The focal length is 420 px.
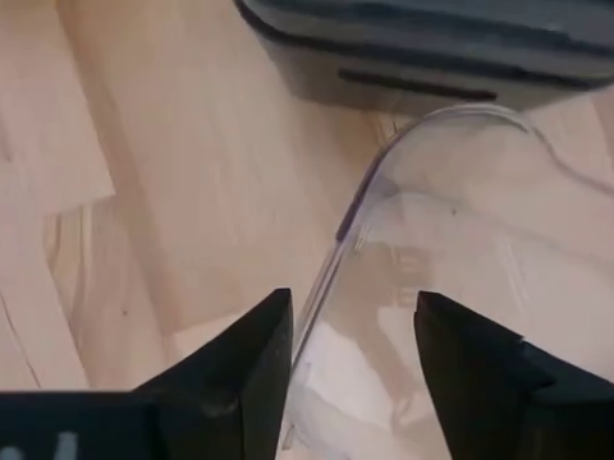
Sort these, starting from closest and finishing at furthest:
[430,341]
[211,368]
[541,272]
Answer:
[211,368] < [430,341] < [541,272]

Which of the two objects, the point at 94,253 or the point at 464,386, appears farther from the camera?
the point at 94,253

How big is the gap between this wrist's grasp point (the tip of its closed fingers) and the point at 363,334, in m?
0.111

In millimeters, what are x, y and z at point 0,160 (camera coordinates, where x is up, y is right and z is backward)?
(36, -159, -220)

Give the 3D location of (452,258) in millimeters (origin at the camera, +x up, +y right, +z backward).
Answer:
(-15, 75, -211)

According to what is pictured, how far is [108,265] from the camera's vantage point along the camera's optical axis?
0.715 feet

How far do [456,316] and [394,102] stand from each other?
150mm

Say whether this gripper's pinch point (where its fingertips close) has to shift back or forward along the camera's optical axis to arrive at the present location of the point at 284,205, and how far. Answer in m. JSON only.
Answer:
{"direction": "forward", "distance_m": 0.105}

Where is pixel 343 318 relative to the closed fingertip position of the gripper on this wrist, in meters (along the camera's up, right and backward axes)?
(-0.026, 0.005, -0.105)

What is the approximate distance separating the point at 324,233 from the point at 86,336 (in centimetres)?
13.5

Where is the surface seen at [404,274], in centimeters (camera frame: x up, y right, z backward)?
(-2.3, 5.0, -21.2)

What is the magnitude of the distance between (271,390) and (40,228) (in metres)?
0.195

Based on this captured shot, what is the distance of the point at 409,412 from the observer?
8.38 inches

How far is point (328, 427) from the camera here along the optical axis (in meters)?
0.215

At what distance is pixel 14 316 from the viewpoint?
220mm

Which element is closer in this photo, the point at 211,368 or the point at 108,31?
the point at 211,368

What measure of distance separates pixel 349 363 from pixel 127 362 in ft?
0.380

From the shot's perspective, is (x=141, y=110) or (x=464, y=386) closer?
(x=464, y=386)

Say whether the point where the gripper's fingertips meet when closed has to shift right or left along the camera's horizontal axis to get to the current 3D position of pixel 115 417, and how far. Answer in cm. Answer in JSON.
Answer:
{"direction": "left", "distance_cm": 3.1}

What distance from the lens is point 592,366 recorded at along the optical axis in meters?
0.209

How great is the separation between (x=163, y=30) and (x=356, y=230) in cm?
14.3

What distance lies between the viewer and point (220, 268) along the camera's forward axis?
216 mm

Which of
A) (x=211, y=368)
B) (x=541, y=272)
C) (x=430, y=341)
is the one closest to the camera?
(x=211, y=368)

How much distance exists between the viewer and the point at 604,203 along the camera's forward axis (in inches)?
8.15

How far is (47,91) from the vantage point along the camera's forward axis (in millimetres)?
219

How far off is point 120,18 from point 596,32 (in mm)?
213

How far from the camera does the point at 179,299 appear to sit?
0.217 metres
